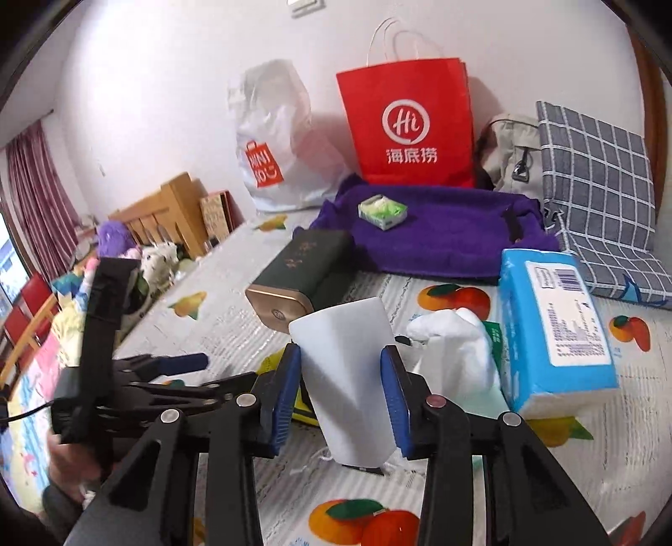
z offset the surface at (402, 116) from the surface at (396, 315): 10.1 cm
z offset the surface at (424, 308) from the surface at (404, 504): 13.9 cm
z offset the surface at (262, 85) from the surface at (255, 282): 7.6 cm
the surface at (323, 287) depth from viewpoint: 26.1 cm
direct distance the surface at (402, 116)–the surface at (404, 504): 51.7 cm
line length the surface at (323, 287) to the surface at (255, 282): 7.3 cm
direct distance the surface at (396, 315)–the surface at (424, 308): 3.1 cm
